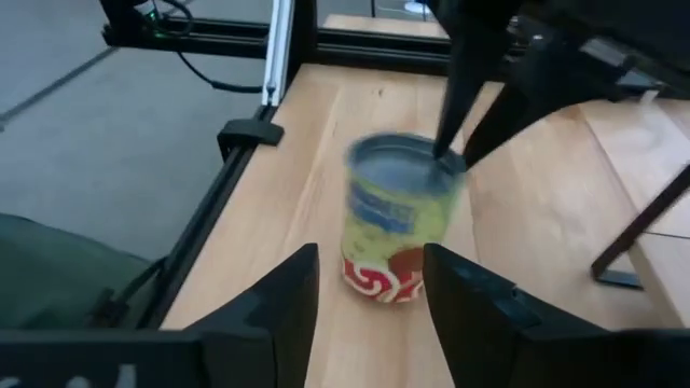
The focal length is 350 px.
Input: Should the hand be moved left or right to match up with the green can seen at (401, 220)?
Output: right
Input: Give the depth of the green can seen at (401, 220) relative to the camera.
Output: 17.7 cm
